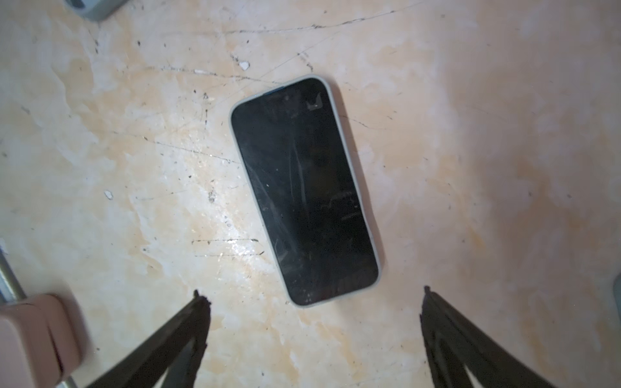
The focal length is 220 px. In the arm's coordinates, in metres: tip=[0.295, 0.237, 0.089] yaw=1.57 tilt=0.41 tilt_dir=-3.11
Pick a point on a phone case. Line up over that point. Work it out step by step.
Phone case: pixel (335, 111)
Spot straight below the gripper: (313, 256)
Gap right in the picture ≈ 0.015 m
Gap up in the picture ≈ 0.097 m
Picture right, in the arm's axes = (cos(yaw), sin(yaw)) = (cos(1.57), sin(1.57)) = (0.001, 1.000)
Picture up, in the arm's axes = (-sin(yaw), cos(yaw)) = (-1.000, 0.001)
Move = gap right × picture right + gap up × picture up = 0.015 × (0.001, 1.000) + 0.097 × (-1.000, 0.001) = (-0.097, 0.015) m
New position = tip + move = (0.295, 0.237) + (-0.097, 0.015) = (0.198, 0.252) m
Length of the move = √((-0.097)² + 0.015²) = 0.098 m
Already lined up (within 0.02 m)? 0.098 ≥ 0.02, so no
